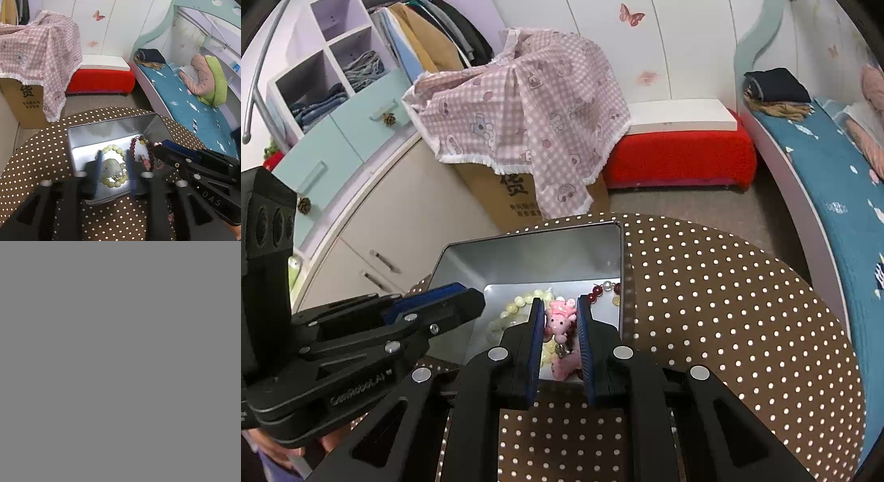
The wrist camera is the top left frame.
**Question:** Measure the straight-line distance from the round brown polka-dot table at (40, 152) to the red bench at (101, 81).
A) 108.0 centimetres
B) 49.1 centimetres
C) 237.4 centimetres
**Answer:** A) 108.0 centimetres

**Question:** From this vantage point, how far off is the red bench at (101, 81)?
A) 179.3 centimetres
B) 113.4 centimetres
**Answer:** B) 113.4 centimetres

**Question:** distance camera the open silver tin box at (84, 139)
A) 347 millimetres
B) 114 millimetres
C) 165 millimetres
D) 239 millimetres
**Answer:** C) 165 millimetres

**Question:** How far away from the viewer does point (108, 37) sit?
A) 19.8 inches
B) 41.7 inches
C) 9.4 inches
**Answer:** B) 41.7 inches

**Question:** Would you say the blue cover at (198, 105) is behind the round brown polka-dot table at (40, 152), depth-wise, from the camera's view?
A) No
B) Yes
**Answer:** B) Yes

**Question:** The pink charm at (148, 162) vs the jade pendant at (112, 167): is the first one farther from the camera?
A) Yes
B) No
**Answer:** A) Yes

